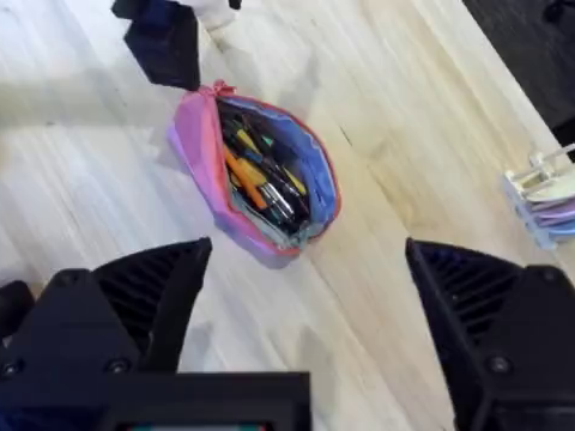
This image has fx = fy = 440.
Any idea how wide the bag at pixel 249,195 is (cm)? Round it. 14
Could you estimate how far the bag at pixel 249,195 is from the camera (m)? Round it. 0.50
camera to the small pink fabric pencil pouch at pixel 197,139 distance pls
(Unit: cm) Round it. 47
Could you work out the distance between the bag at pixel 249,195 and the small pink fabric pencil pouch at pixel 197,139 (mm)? 84
